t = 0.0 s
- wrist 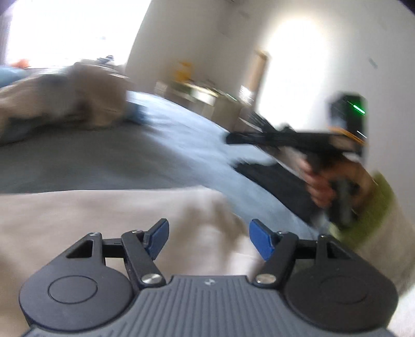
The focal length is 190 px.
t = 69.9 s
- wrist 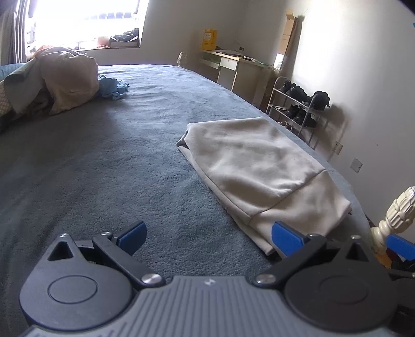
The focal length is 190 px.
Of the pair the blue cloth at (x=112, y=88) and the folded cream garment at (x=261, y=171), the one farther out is the blue cloth.
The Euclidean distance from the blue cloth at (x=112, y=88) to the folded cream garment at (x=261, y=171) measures 59.2 centimetres.
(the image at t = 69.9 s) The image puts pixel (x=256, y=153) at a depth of 34.2 centimetres.
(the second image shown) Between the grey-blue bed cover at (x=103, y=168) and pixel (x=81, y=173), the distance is 4.4 centimetres.
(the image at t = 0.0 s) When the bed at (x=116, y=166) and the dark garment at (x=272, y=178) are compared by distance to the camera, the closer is the bed.
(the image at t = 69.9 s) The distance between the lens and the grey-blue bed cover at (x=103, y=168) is 30.3 centimetres.
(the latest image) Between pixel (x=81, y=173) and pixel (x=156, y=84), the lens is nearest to pixel (x=81, y=173).
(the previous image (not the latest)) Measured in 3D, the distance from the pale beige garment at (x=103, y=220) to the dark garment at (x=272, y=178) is 46.6 centimetres.
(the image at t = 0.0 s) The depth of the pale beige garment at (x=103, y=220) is 21.1 centimetres.
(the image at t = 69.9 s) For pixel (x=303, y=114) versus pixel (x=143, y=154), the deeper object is pixel (x=303, y=114).
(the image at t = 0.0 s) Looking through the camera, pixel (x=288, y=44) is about 159.5 centimetres away.
